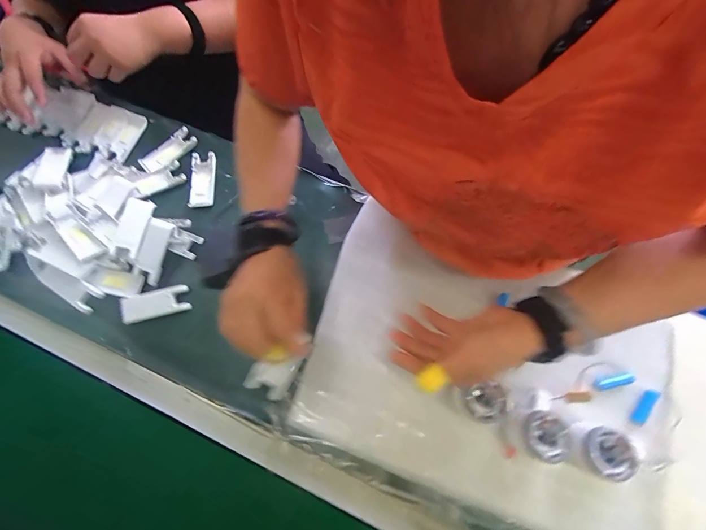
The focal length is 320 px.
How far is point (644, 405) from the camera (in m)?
0.43
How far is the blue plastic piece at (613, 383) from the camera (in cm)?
44.1
